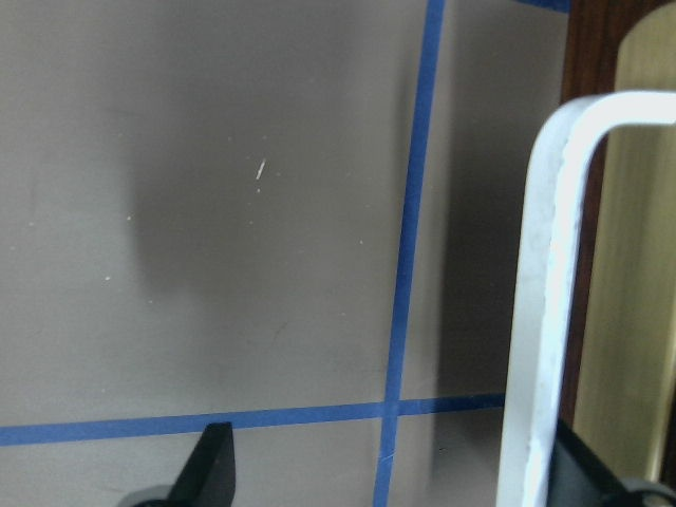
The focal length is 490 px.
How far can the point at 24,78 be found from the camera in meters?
0.210

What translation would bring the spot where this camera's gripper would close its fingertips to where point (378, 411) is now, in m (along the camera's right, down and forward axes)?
(0.010, 0.037, 0.136)

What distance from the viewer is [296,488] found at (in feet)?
0.949

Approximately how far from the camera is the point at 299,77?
24.4 centimetres

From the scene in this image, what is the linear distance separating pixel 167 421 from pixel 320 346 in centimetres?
8.9

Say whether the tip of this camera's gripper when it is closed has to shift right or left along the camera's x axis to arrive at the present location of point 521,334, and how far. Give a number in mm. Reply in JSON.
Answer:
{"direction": "right", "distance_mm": 40}

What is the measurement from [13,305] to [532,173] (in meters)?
0.228

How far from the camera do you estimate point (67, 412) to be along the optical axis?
0.242m

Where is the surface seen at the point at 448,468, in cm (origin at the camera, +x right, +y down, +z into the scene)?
(7.0, 14.0, 32.1)

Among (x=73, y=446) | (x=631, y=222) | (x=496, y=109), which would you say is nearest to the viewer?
(x=631, y=222)

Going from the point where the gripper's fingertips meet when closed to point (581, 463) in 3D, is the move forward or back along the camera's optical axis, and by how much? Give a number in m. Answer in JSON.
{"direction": "back", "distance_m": 0.043}

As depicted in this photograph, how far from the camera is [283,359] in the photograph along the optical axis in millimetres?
271

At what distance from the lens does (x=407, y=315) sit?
28.9 centimetres

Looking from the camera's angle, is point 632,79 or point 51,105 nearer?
point 632,79

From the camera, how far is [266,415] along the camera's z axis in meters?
0.274

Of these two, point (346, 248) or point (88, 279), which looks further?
point (346, 248)

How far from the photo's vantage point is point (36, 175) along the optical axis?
8.59 inches

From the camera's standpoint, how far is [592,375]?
17.2 centimetres

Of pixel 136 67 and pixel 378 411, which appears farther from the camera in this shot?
pixel 378 411

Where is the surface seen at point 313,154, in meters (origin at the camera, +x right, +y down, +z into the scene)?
(-0.014, -0.052, 0.254)

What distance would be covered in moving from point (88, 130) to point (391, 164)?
5.88 inches

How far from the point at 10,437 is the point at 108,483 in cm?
5.3

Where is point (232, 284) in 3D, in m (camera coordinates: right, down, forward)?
(-0.056, 0.015, 0.254)

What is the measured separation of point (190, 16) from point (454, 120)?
146 mm

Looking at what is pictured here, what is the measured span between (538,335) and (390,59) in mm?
176

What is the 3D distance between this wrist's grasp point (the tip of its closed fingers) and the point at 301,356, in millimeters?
119

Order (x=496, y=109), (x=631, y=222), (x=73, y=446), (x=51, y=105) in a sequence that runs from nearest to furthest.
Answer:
(x=631, y=222) → (x=51, y=105) → (x=73, y=446) → (x=496, y=109)
